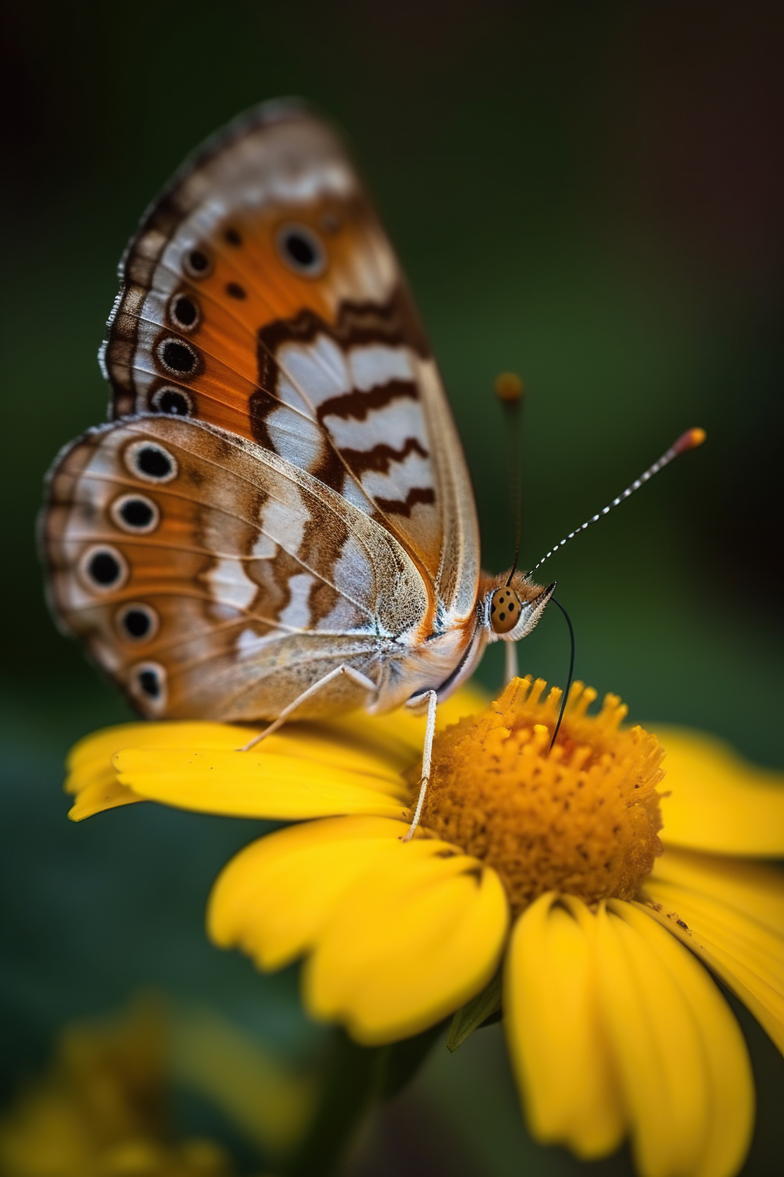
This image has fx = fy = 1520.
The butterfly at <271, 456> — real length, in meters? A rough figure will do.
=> roughly 0.03 m
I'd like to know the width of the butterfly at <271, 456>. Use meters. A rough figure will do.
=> roughly 0.02 m
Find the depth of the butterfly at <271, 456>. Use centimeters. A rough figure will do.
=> roughly 9 cm
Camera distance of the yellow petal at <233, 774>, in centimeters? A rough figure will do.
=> roughly 8 cm
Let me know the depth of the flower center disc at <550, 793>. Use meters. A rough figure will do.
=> roughly 0.08 m
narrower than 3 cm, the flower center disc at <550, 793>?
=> yes
